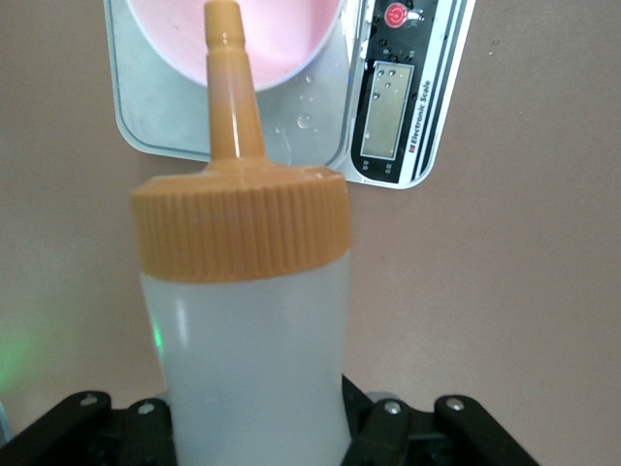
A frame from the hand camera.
Find the depth of the sauce bottle at x=243, y=341. Reply in plain English. Answer: The depth of the sauce bottle at x=243, y=341 is 7.8 centimetres.
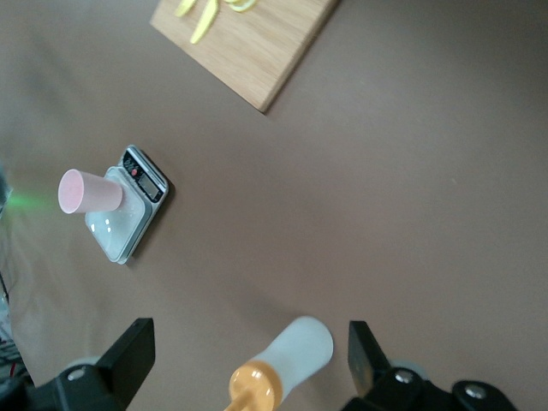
Find the depth of the bottle at x=282, y=364. Reply in plain English. Answer: The depth of the bottle at x=282, y=364 is 35.6 centimetres.
